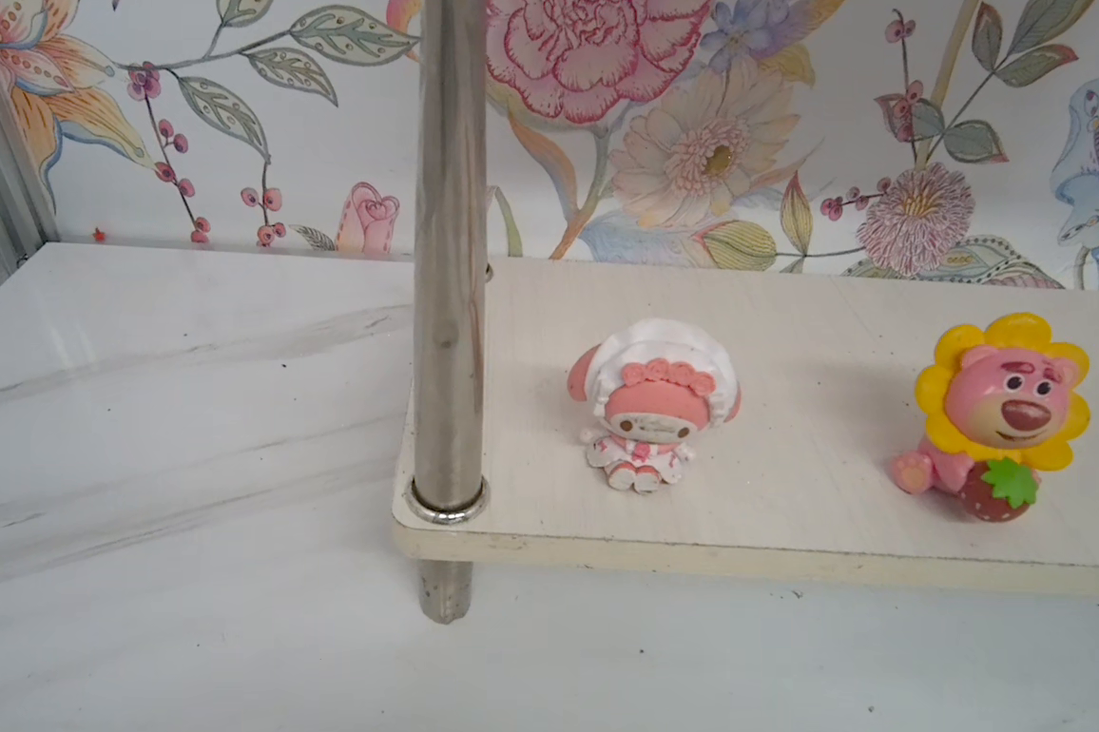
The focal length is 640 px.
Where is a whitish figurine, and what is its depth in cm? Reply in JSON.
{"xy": [661, 384], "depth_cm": 21.2}
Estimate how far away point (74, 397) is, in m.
0.370
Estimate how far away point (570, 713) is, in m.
0.250
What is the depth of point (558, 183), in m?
0.513
